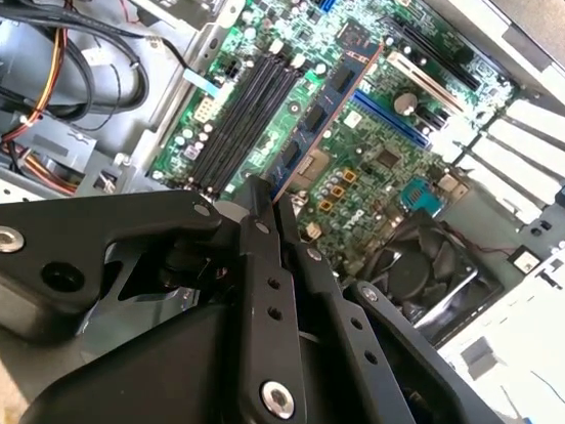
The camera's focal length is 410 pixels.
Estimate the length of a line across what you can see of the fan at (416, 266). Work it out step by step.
True size ≈ 9.6 cm
Endpoints: (387, 240), (470, 313)
Size in the image = √((470 - 387)² + (313 - 240)²) = 111 px
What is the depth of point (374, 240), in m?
0.43
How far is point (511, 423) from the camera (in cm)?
41.9
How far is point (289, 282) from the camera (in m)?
0.10
